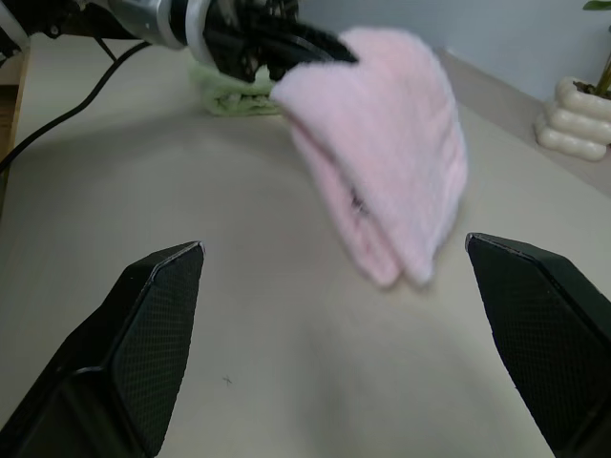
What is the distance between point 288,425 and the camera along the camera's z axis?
0.19 metres

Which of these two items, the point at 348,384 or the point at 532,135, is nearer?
the point at 348,384

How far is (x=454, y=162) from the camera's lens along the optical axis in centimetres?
31.7

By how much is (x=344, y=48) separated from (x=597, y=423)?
9.46 inches

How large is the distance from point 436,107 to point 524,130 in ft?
1.22

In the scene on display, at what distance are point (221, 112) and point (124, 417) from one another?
0.42m

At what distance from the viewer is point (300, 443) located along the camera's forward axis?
18.0 centimetres

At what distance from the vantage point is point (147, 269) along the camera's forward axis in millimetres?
74

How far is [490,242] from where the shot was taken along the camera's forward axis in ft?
0.30

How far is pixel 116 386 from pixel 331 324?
0.19m

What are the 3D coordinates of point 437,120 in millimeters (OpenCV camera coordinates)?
(105, -83, 293)

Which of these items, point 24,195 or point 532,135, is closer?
point 24,195

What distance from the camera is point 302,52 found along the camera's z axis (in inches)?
9.96

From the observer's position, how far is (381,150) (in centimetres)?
24.5

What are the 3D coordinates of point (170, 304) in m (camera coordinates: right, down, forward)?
(-0.027, 0.016, 0.077)

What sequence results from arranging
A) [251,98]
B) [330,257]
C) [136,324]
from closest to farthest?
[136,324], [330,257], [251,98]

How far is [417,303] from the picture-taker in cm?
26.1

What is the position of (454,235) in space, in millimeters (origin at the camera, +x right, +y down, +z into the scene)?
(133, 7, 328)

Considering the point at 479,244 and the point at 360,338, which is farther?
the point at 360,338

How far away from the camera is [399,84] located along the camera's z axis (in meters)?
0.26

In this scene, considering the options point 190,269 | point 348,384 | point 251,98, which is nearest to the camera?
point 190,269

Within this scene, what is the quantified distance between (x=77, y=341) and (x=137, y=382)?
0.038 ft
